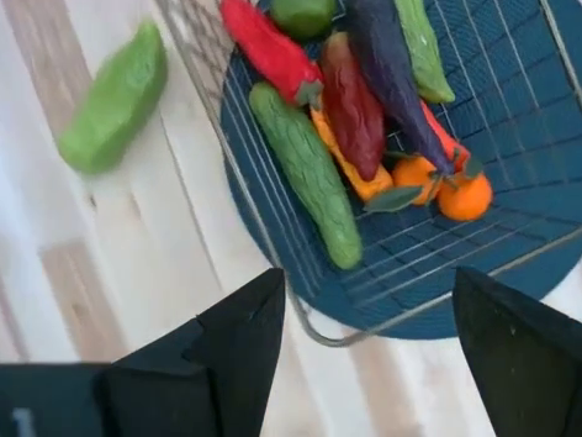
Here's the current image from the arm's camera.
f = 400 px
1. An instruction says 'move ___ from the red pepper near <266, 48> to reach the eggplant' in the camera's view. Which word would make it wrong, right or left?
left
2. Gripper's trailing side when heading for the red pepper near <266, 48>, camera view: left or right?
right
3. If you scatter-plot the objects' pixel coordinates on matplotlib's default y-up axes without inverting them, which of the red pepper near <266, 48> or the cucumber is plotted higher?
the cucumber
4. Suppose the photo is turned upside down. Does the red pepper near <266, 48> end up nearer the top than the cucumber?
no
